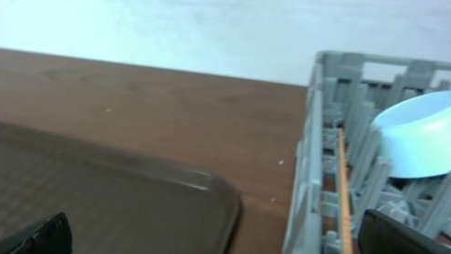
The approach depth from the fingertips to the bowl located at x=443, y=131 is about 16.9 cm.
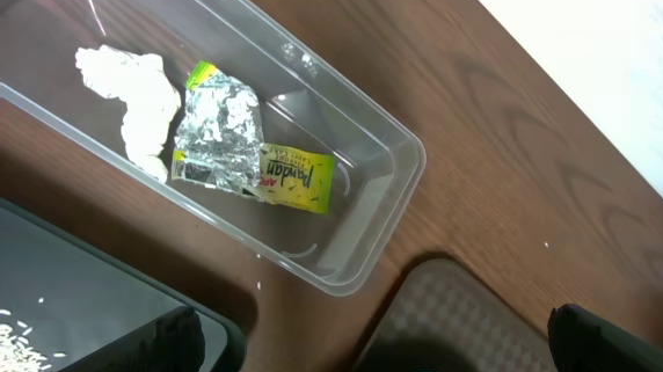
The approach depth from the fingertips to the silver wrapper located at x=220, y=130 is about 21.8 cm.
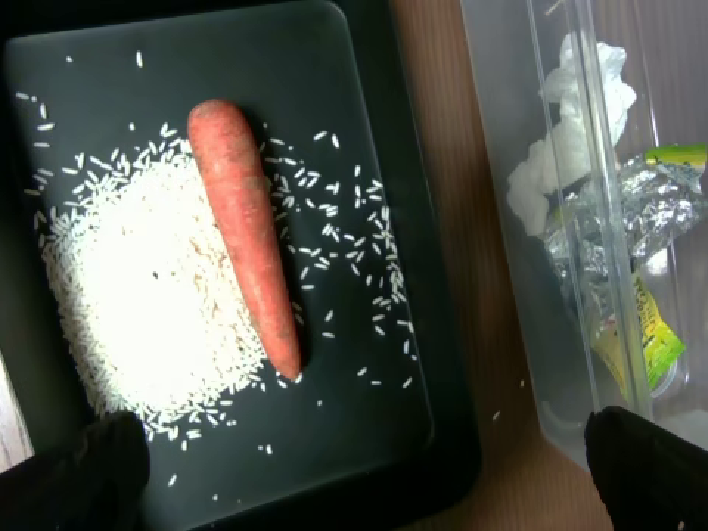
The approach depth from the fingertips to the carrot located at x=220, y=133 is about 14.9 cm.
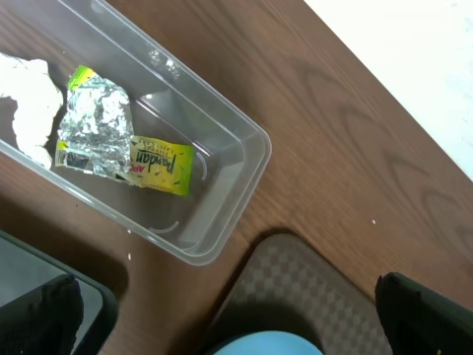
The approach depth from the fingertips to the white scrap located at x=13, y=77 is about 21.1 cm.
